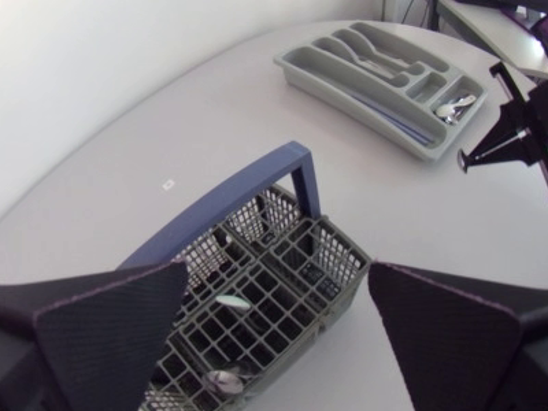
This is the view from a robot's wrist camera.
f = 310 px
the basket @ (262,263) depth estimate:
0.252 metres
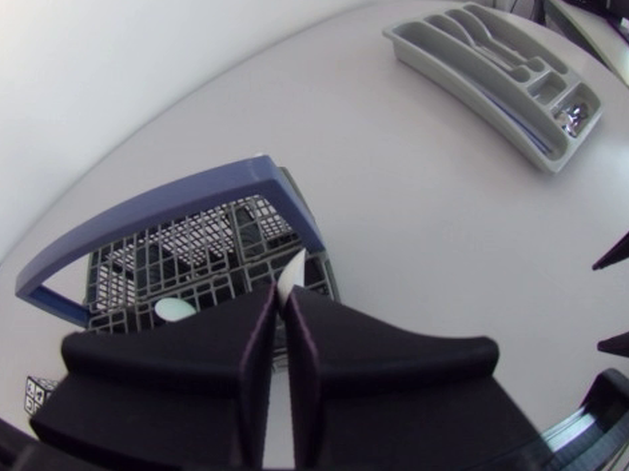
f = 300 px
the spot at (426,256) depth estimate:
0.314 metres
